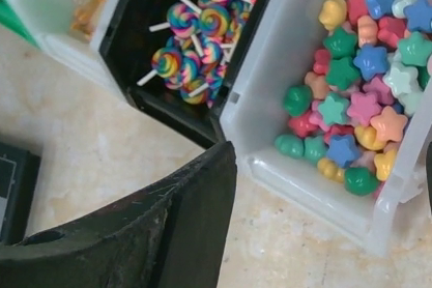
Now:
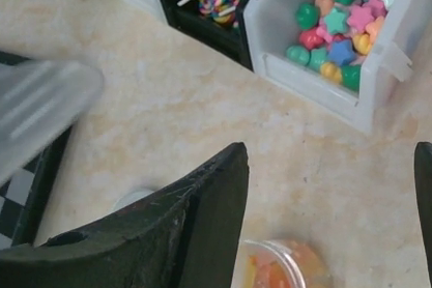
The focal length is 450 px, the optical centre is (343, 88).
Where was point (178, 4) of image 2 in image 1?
[138, 84]
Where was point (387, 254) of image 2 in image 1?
out of view
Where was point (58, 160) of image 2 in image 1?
hidden
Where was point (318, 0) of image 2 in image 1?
[309, 78]
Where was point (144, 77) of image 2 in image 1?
[107, 155]
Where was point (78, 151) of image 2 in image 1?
hidden
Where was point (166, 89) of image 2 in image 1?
[134, 172]
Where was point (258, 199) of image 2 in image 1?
out of view
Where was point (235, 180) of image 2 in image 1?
on the gripper
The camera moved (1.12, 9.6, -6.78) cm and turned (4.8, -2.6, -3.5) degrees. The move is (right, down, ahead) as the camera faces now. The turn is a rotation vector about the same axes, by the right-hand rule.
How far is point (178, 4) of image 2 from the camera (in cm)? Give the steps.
In image 1: (138, 84)
Lens distortion: small
With the camera's turn undone = (138, 84) rotated by (-4.8, 2.6, 3.5) degrees = (161, 110)
Parallax in y = 110 - 4 = 106 px
Pixels from centre = 110 - 88 = 22 px
Depth = (focal length · move down - pixels from centre · move ahead) / parallax = (450 · 9.6 - 22 · (-6.78)) / 106 = (4320 - (-149.16)) / 106 = 4469.16 / 106 = 42.2 cm
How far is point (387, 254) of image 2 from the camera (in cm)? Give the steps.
In image 1: out of view, so can't triangulate
Depth by eye ≈ 34.2 cm
